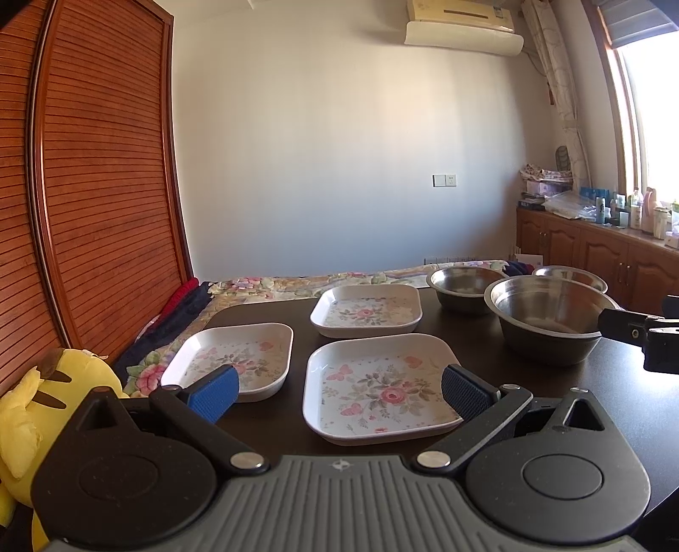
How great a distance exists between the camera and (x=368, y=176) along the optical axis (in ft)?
6.346

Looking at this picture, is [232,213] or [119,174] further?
[232,213]

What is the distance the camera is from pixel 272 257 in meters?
2.120

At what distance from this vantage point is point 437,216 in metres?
2.018

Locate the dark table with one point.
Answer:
[615, 382]

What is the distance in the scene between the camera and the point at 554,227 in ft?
5.108

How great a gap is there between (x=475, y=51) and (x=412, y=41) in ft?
1.600

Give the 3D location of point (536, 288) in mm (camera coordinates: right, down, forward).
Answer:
(247, -12, 350)

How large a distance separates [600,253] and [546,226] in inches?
20.57

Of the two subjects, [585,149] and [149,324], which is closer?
[149,324]

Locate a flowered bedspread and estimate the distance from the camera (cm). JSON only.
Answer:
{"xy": [297, 285], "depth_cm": 138.5}

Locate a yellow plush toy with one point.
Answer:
(30, 412)

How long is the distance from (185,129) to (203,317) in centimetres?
157.2

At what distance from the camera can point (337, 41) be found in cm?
160.1

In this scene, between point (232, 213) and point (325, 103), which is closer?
point (325, 103)

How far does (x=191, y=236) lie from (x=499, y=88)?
8.010 feet

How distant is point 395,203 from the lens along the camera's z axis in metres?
1.992

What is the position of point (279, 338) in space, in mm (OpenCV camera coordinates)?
(-78, 51, 387)

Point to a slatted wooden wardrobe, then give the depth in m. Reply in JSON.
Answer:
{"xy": [93, 170], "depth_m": 0.637}

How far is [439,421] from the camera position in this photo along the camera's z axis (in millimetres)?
235

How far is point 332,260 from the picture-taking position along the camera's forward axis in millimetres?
2125
